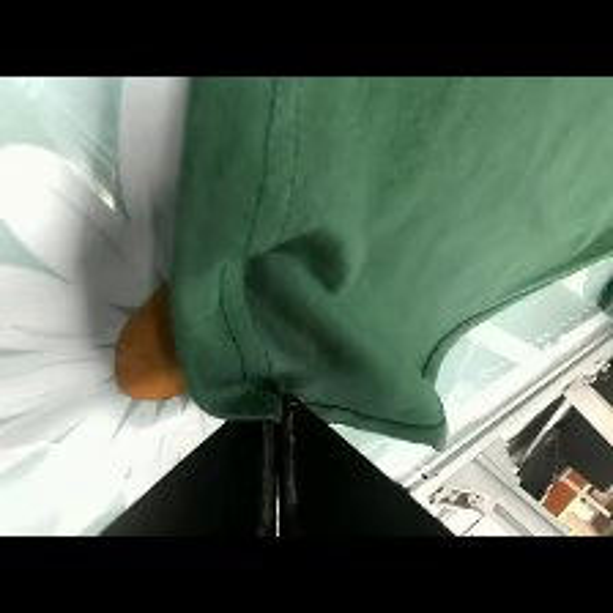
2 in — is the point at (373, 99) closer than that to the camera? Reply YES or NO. NO
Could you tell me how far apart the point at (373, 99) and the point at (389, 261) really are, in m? The distance is about 0.061 m.
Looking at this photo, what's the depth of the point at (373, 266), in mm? Maybe 173 mm.
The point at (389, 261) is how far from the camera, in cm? Looks like 17.9 cm.
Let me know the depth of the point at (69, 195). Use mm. It's about 96 mm away.
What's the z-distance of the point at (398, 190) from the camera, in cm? Roughly 15.5 cm.
